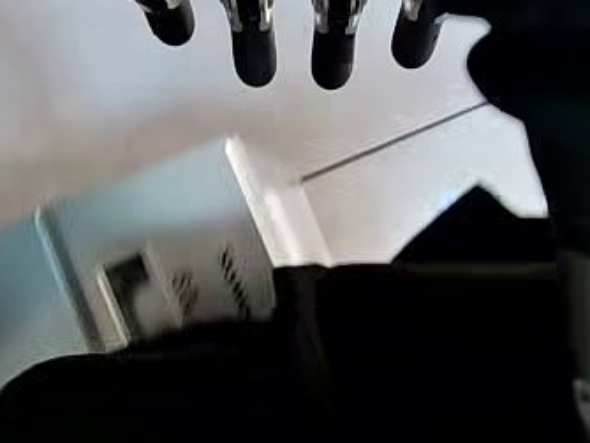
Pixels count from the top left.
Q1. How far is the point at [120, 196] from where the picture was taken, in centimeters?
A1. 34.8 centimeters

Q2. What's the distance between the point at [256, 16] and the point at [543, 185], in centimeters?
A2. 11.0 centimeters

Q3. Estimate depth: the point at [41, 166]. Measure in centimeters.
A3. 76.3 centimeters

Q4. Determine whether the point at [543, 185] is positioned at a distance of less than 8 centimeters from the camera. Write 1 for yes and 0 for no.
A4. 1

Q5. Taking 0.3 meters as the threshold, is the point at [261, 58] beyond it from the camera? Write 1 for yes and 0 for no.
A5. 0

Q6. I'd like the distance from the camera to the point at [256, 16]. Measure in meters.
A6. 0.151 meters

